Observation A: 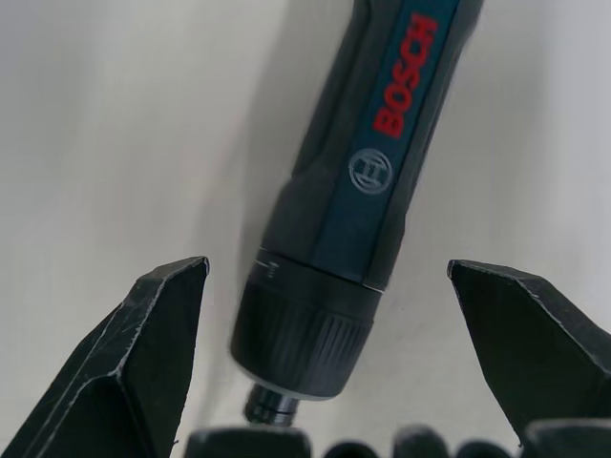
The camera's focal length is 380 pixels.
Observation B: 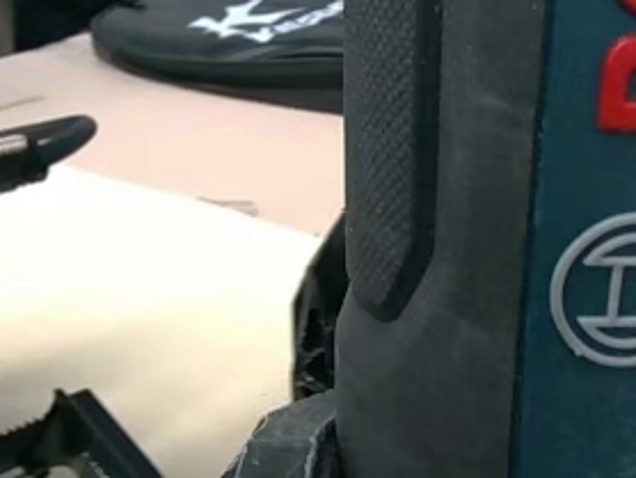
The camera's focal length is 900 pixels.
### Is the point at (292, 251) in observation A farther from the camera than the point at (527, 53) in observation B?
yes

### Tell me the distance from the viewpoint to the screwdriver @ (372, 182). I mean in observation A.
9.6 cm

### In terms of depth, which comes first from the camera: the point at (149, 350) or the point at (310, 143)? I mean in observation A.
the point at (149, 350)

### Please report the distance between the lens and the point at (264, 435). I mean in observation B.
7.9 cm

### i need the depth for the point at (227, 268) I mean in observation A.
12.0 cm

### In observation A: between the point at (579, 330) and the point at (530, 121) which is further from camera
the point at (530, 121)

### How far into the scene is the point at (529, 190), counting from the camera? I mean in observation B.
6.1 cm

